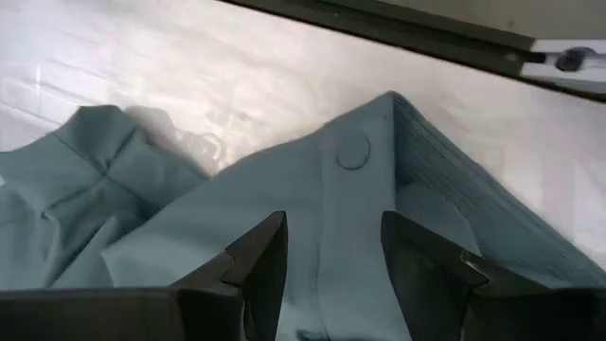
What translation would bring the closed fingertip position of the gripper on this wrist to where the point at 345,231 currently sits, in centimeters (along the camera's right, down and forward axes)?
(0.8, 0.7, 2.8)

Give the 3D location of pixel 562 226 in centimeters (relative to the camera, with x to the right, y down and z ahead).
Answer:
(11.9, 2.5, 14.0)

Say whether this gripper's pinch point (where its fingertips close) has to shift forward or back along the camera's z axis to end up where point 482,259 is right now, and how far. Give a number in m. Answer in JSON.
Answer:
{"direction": "back", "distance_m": 0.040}

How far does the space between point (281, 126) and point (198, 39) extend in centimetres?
8.3

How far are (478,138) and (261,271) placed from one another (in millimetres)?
130

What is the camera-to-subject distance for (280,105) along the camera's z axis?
186mm

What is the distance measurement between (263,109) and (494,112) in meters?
0.125

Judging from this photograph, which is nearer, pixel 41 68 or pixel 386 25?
pixel 386 25

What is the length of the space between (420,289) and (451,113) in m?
0.107

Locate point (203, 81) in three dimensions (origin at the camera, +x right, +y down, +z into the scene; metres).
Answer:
(-0.068, -0.061, 0.203)

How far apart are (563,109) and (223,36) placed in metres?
0.187

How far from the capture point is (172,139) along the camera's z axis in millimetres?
220

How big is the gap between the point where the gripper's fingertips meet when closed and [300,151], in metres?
0.071

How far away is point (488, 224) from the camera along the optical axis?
0.152m

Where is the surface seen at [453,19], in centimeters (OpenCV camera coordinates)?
(7.3, -7.7, 15.1)

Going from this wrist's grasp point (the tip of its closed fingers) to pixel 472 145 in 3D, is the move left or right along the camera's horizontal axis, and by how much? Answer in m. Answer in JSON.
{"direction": "right", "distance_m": 0.073}

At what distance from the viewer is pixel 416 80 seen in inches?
6.21

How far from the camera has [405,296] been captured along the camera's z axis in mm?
85

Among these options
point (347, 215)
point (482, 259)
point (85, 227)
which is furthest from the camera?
point (85, 227)

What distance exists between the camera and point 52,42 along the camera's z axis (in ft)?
0.845

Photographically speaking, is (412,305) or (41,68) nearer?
(412,305)

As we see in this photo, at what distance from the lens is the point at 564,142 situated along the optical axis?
137 millimetres

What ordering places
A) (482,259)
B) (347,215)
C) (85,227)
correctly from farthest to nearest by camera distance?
(85,227)
(347,215)
(482,259)

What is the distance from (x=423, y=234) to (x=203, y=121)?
0.168m

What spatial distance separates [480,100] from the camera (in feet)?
0.485

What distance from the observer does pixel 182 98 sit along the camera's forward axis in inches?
8.30
